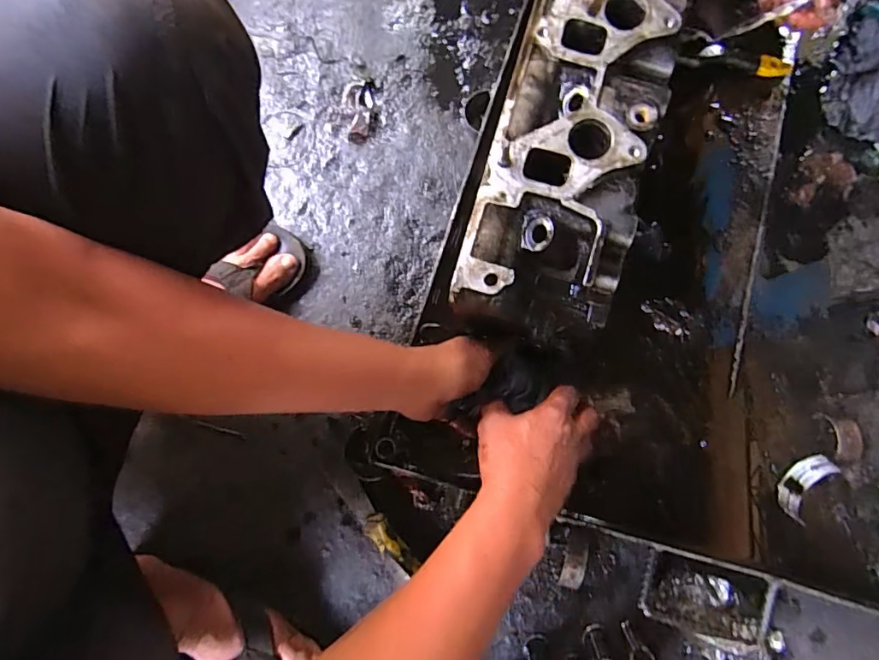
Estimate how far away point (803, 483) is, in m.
0.532
